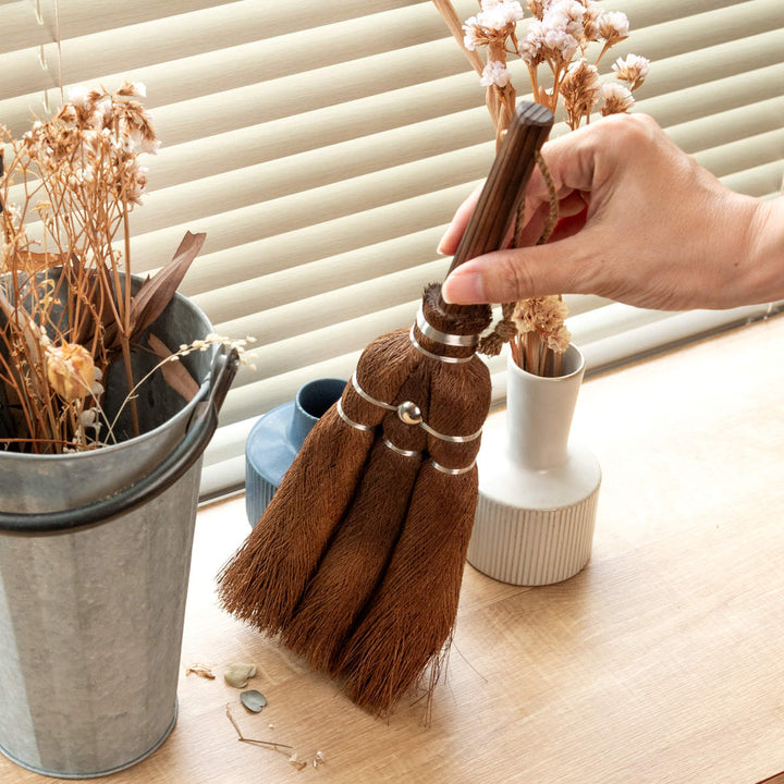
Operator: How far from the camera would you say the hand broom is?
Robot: I'd estimate 73.0 centimetres.
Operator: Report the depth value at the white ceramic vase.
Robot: Close to 80.0 centimetres.
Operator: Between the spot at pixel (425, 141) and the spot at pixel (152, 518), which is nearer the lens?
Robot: The spot at pixel (152, 518) is nearer.
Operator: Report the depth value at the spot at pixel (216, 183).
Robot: Roughly 81.2 centimetres from the viewpoint.
